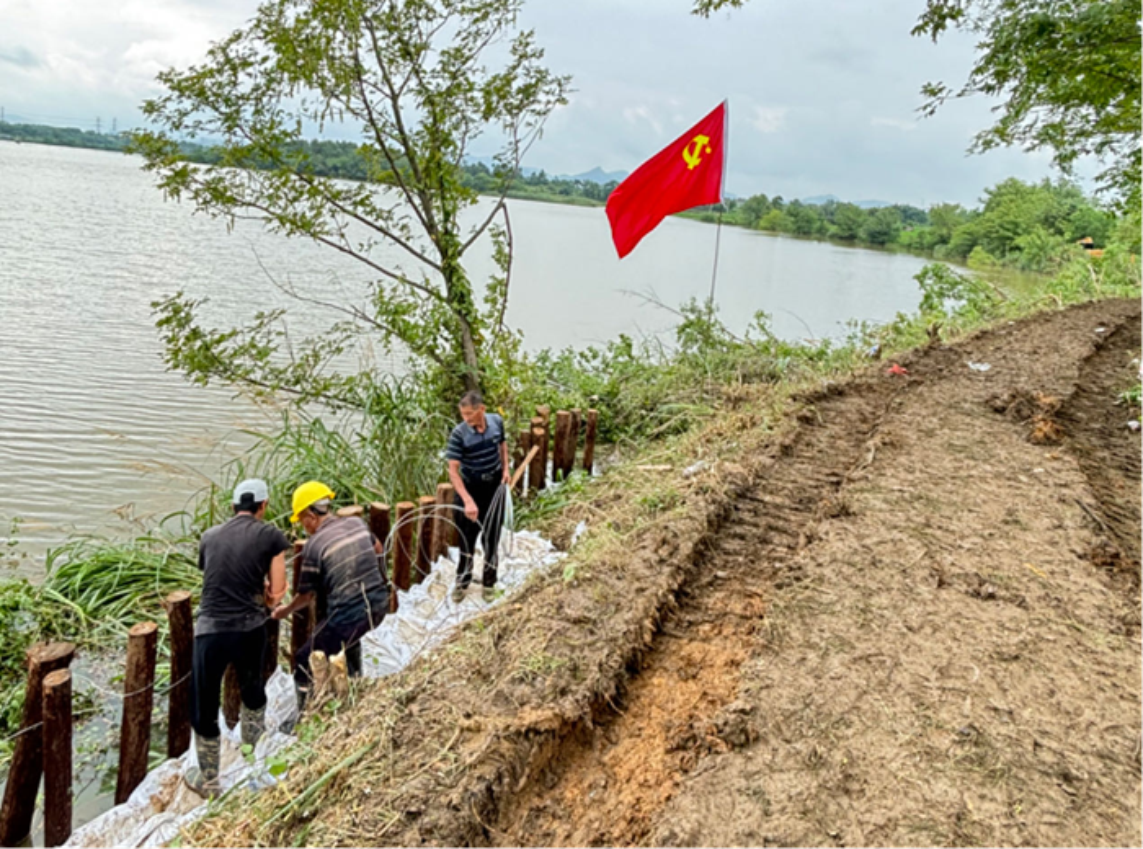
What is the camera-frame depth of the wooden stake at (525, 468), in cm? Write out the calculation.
Edges: (538, 445), (510, 487)
Actual span across the line of sight ≈ 42.4 cm
Span in pixels = √((538 - 510)² + (487 - 445)²) = 50 px
Focal length ≈ 730 px
Depth = focal length × actual span / span in pixels = 730 × 42.4 / 50 = 619.0 cm
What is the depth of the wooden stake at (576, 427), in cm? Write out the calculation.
Edges: (574, 408), (573, 452)
Actual span across the line of sight ≈ 42.9 cm
Span in pixels = √((574 - 573)² + (452 - 408)²) = 44 px
Depth = focal length × actual span / span in pixels = 730 × 42.9 / 44 = 711.8 cm
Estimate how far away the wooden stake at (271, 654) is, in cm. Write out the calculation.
Edges: (269, 619), (266, 681)
Actual span across the line of sight ≈ 34.2 cm
Span in pixels = √((269 - 266)² + (681 - 619)²) = 62 px
Depth = focal length × actual span / span in pixels = 730 × 34.2 / 62 = 402.7 cm
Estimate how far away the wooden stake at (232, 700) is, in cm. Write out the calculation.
Edges: (231, 665), (231, 729)
Actual span across the line of sight ≈ 32.8 cm
Span in pixels = 729 - 665 = 64 px
Depth = focal length × actual span / span in pixels = 730 × 32.8 / 64 = 374.1 cm
